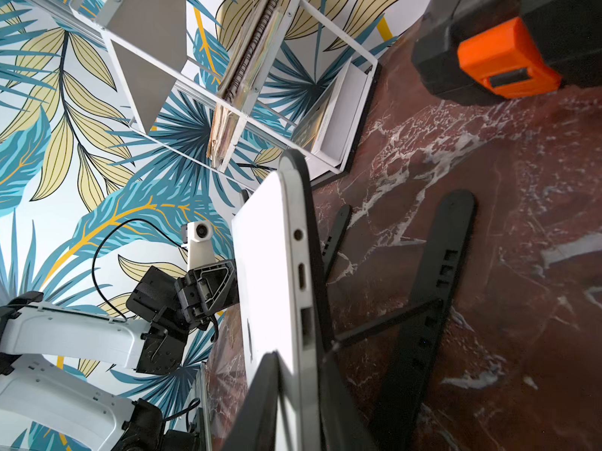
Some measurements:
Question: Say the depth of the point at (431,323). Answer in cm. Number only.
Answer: 17.9

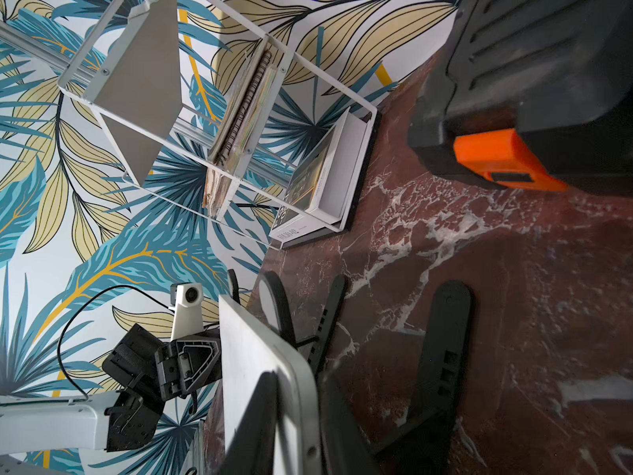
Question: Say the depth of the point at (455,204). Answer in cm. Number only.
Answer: 23.7

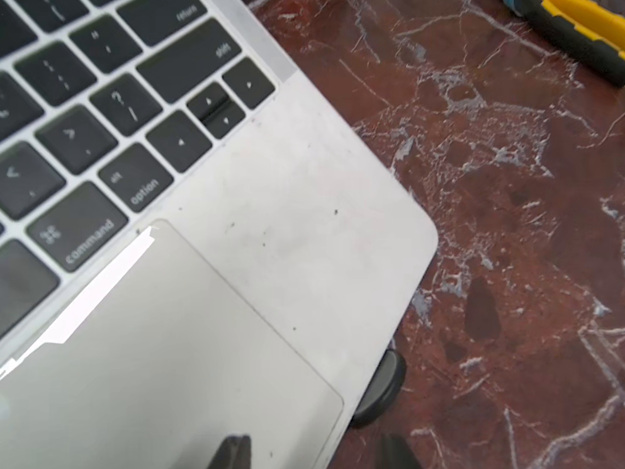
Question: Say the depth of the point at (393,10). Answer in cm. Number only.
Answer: 34.3

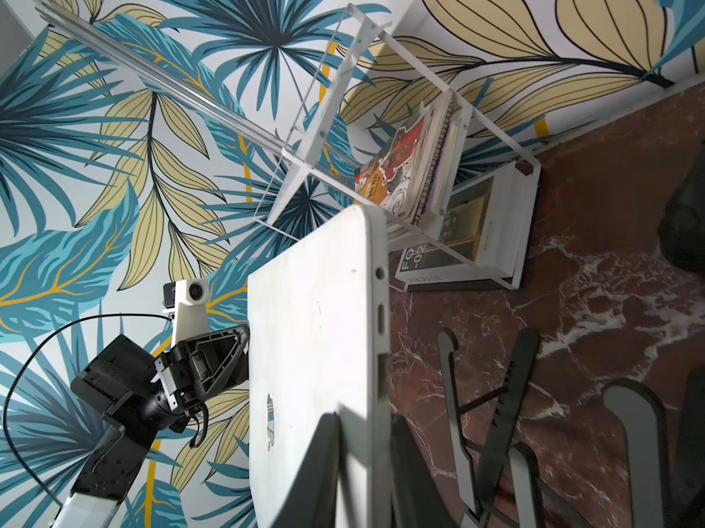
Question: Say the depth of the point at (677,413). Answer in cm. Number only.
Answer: 24.8

